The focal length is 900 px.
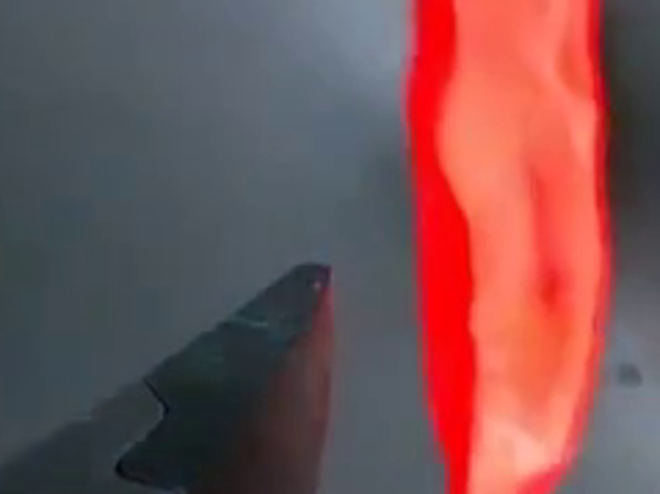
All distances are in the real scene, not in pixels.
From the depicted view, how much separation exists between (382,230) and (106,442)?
5.60 inches

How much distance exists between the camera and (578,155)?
161mm

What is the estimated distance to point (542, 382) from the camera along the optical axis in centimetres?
16.9

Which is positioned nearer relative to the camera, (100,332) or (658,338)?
(658,338)

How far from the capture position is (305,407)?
0.092 meters

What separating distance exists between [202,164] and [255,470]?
150mm

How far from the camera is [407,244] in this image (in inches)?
8.06

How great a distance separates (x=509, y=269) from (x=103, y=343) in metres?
0.113

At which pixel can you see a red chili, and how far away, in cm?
(509, 222), 16.6 cm

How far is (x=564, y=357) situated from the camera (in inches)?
6.65

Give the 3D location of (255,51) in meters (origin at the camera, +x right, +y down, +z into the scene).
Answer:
(-0.017, -0.046, 0.209)

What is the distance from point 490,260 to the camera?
16.9 cm

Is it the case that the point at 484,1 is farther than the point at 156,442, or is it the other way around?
the point at 484,1

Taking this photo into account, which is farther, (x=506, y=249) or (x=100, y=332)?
(x=100, y=332)

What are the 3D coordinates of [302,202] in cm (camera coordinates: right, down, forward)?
(-0.6, -1.1, 21.1)

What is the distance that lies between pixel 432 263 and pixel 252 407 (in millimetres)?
111

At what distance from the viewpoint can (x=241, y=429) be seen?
7.0 centimetres

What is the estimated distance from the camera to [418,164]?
17.7 centimetres
